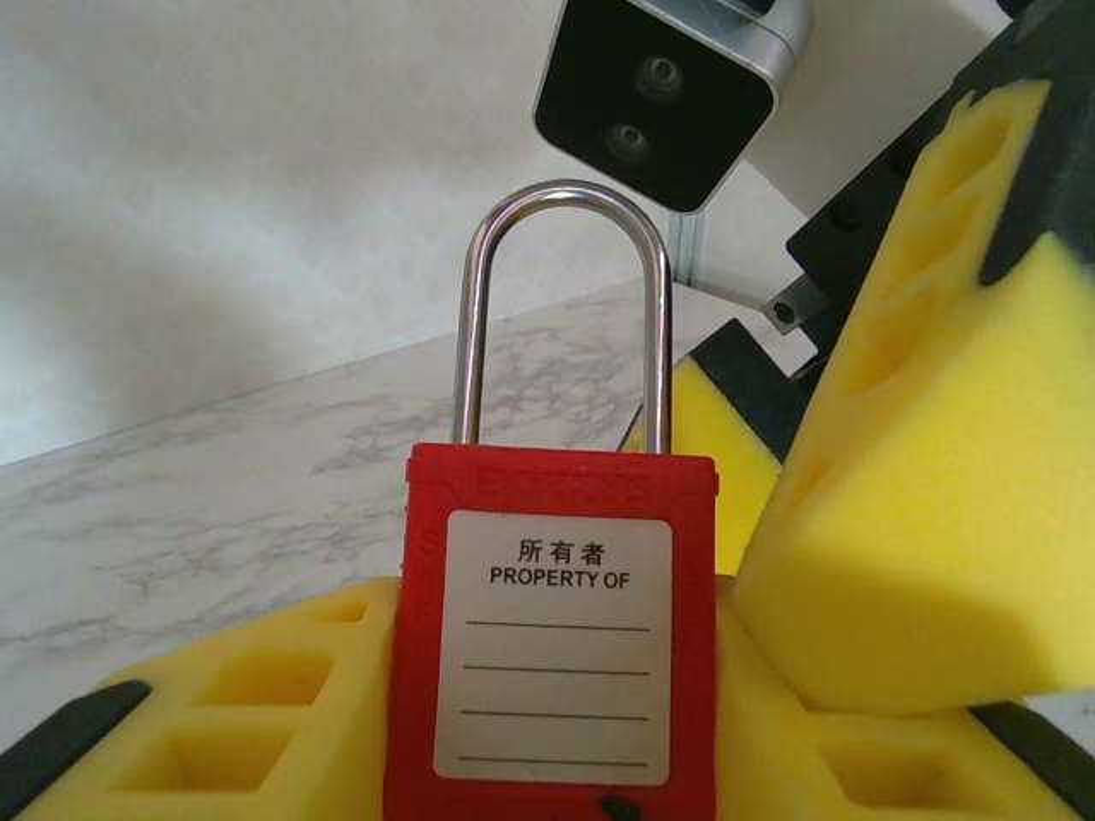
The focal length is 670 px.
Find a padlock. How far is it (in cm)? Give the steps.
Position in the image: (553, 679)
Opposite edges: (409, 499), (714, 501)
Size in pixels = √((714 − 409)² + (501 − 499)²) = 305 px
Real size ≈ 3.7 cm
Depth = focal length × real size / size in pixels = 670 × 3.7 / 305 = 8.1 cm
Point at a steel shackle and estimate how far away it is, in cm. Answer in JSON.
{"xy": [560, 192], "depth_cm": 10.6}
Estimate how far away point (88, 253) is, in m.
0.516
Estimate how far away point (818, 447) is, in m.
0.065
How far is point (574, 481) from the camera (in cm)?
8.0
